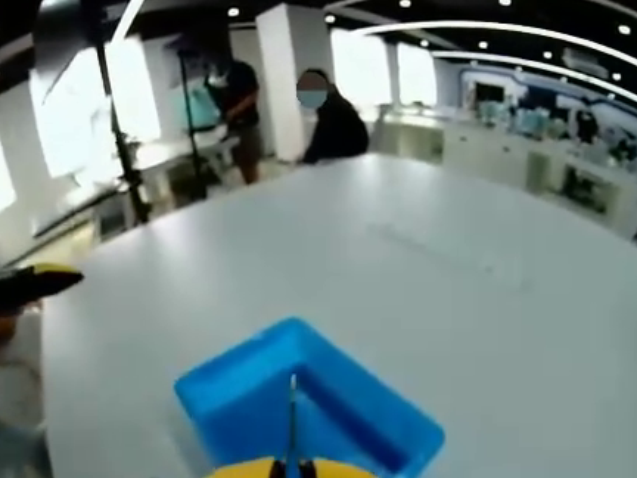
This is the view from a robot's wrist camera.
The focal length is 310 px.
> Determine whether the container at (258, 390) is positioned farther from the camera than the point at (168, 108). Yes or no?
no
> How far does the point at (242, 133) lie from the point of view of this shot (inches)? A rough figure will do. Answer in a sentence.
The camera depth at the point at (242, 133) is 93 inches.
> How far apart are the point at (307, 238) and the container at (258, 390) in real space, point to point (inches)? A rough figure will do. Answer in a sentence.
In the real scene, the point at (307, 238) and the container at (258, 390) are separated by 12 inches, point to point.
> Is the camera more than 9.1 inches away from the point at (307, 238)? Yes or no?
yes
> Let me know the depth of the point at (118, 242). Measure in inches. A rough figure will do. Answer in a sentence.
From the viewpoint of this photo, the point at (118, 242) is 24 inches away.
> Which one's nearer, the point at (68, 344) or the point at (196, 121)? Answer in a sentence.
Of the point at (196, 121) and the point at (68, 344), the one nearer the lens is the point at (68, 344).
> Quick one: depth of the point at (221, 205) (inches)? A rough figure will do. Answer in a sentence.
The camera depth at the point at (221, 205) is 29 inches.
